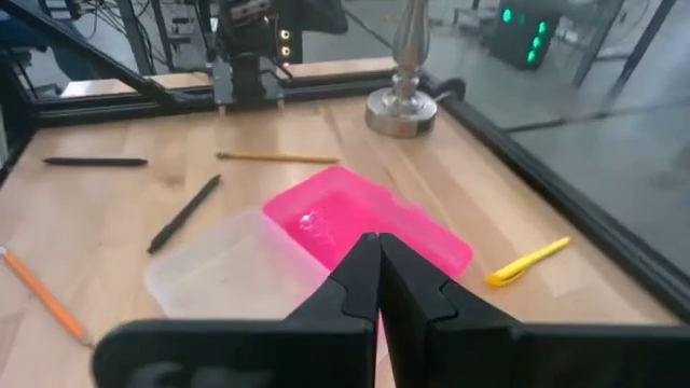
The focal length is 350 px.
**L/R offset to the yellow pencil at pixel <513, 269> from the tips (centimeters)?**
right: 18.1cm

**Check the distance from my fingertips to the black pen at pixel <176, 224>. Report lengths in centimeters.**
~37.8cm

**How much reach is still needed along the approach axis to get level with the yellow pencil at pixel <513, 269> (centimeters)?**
~24.4cm

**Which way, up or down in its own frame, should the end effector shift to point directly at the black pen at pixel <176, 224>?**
down

